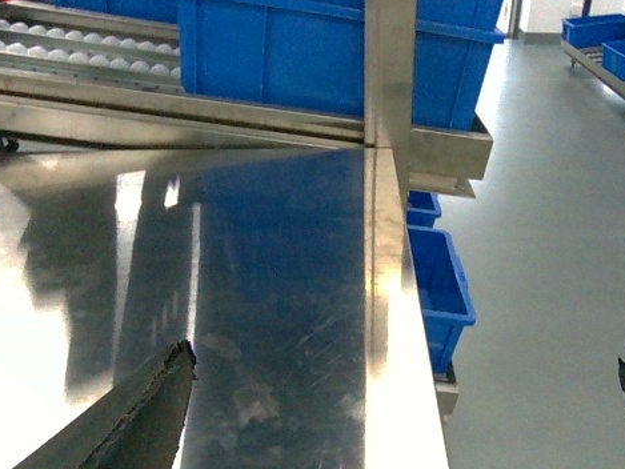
Measure the straight-line distance from pixel (x=339, y=332) to pixel (x=333, y=148). (in inches) Format: JSON
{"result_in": 15.7}
Measure the straight-line distance from pixel (x=276, y=385) to pixel (x=285, y=341). (in inches) Format: JSON
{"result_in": 1.8}
Measure the straight-line distance from pixel (x=271, y=317) to pixel (x=235, y=9). (in inches) Format: JSON
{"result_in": 20.1}
which is deeper pixel (x=285, y=341) or pixel (x=108, y=287)
Format: JSON
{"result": "pixel (x=108, y=287)"}
Identify the one closer to the camera: pixel (x=276, y=385) or pixel (x=333, y=148). Format: JSON
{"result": "pixel (x=276, y=385)"}
